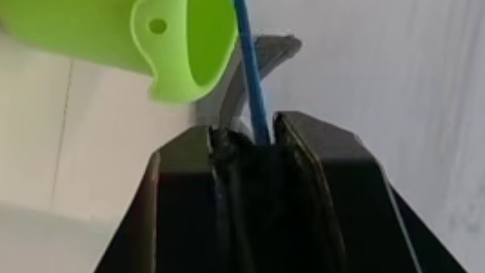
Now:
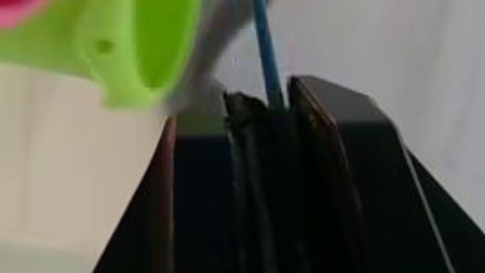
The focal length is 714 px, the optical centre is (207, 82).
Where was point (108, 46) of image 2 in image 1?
[163, 27]
